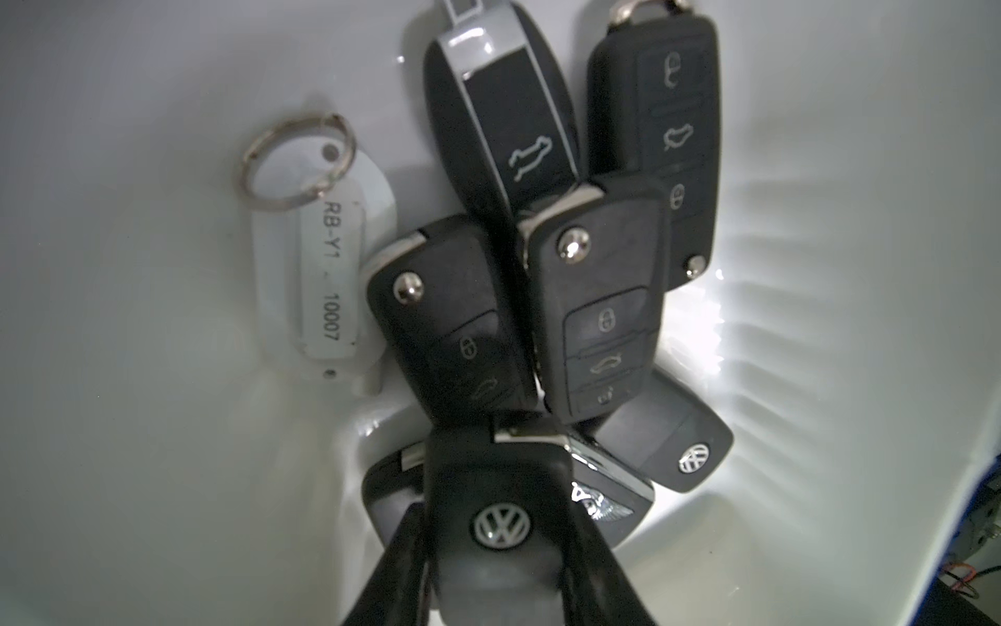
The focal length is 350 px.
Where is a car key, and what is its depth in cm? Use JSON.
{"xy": [655, 61], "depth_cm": 7.9}
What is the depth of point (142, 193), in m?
0.081
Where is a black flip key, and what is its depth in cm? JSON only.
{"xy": [665, 433], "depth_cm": 12.4}
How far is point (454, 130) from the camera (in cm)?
7.8
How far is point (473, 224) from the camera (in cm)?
8.3
